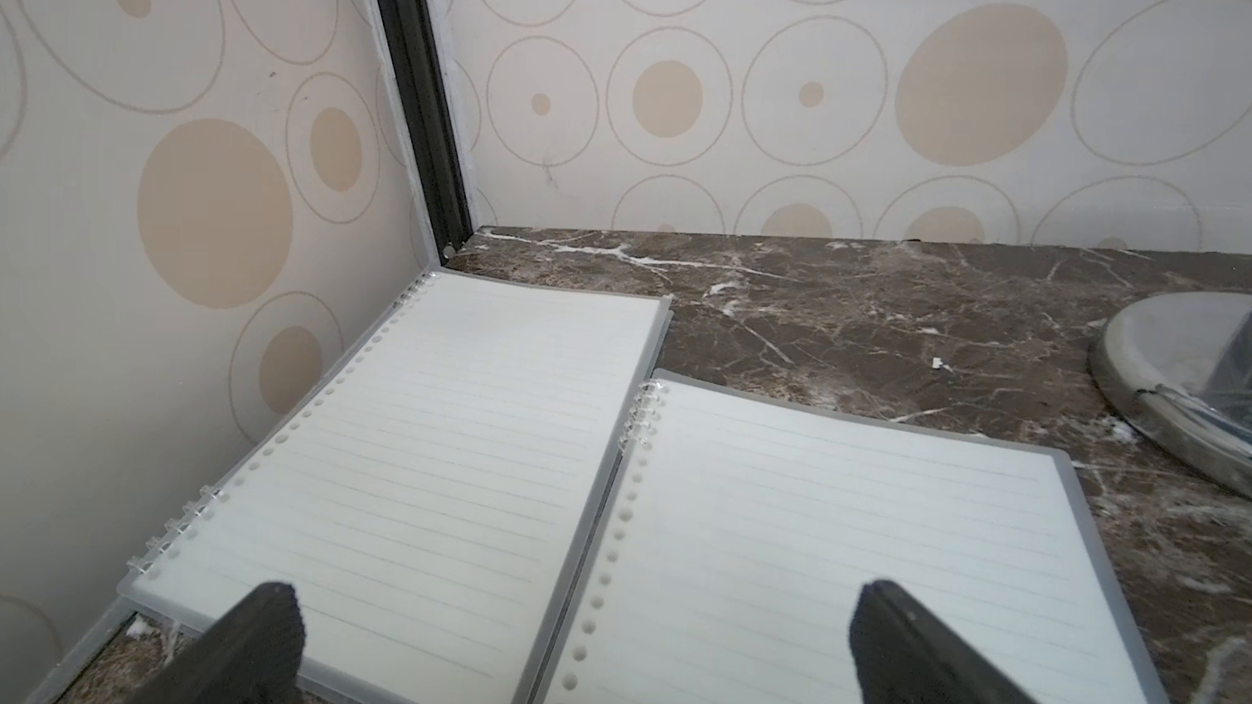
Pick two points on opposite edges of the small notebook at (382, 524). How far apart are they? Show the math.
True size ≈ 25.3 cm
Edge pixels: (307, 687), (497, 281)
Size in the image = √((497 − 307)² + (687 − 281)²) = 448 px
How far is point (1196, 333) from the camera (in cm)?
27.8
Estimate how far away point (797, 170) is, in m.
0.464
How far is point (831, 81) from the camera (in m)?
0.427
